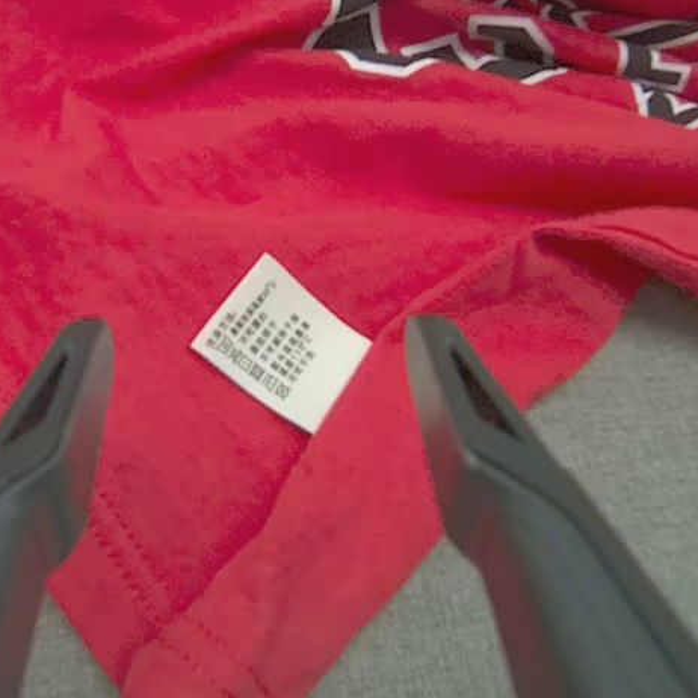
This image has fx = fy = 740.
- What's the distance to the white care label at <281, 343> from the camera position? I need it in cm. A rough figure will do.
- Maybe 16 centimetres.
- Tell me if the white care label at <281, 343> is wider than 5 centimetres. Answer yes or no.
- No.
